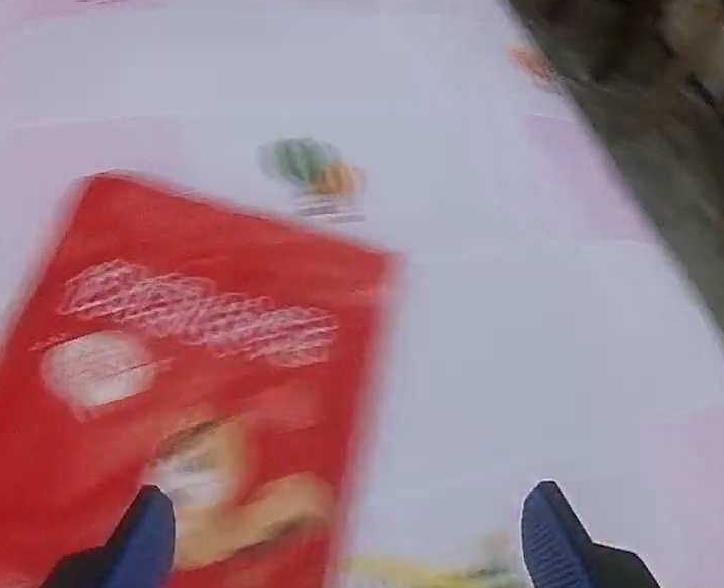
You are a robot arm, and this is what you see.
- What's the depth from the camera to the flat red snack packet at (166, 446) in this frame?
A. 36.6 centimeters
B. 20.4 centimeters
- B
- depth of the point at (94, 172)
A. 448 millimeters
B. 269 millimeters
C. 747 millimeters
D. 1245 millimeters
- B
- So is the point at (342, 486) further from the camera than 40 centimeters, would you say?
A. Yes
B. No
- B
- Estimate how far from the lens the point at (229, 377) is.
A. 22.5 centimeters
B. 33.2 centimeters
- A
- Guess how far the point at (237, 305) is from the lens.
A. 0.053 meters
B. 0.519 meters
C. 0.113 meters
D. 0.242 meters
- D
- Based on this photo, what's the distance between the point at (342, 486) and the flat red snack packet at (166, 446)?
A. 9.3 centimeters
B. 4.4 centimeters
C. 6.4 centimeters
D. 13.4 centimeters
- C
